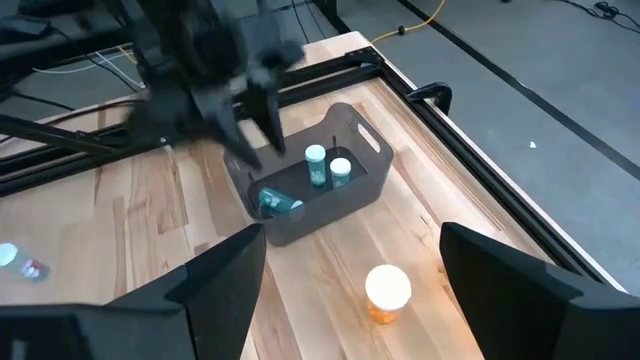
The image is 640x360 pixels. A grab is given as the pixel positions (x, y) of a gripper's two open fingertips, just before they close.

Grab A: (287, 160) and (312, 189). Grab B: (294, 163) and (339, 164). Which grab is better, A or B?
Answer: B

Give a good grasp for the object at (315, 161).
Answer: [[302, 153], [332, 179]]

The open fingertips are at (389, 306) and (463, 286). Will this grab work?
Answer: No

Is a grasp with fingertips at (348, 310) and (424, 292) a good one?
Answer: Yes

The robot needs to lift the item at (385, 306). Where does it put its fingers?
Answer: [[355, 286], [416, 307]]

